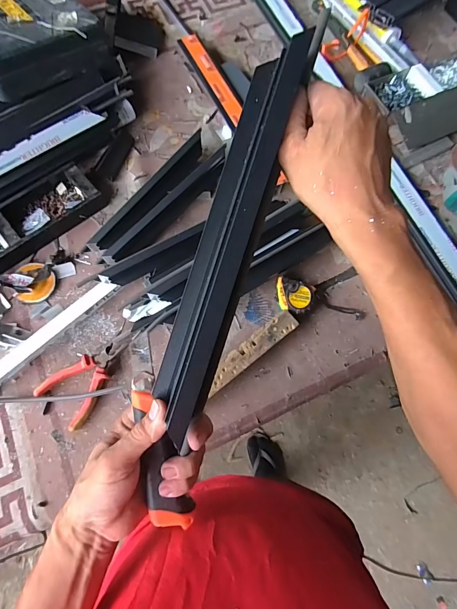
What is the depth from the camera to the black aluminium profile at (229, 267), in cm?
28.6
